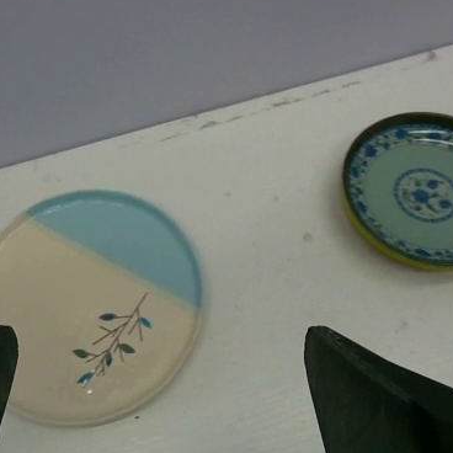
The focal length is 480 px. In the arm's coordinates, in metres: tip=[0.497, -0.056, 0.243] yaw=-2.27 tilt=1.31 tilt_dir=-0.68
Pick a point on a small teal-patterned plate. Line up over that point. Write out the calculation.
Small teal-patterned plate: at (437, 192)
Where the gripper would land: (199, 433)
Gap right in the picture ≈ 0.206 m
Gap up in the picture ≈ 0.186 m
Picture right, in the arm's axes = (cos(yaw), sin(yaw)) = (cos(-2.27), sin(-2.27)) = (-0.644, -0.765)
Picture up, in the arm's axes = (-sin(yaw), cos(yaw)) = (0.765, -0.644)
Move = gap right · picture right + gap up · picture up = 0.206 · (-0.644, -0.765) + 0.186 · (0.765, -0.644) = (0.010, -0.277) m
New position = tip + move = (0.497, -0.056) + (0.010, -0.277) = (0.507, -0.333) m
Distance to move = √(0.010² + (-0.277)²) = 0.277 m
Already lined up (within 0.02 m)? 0.277 ≥ 0.02, so no
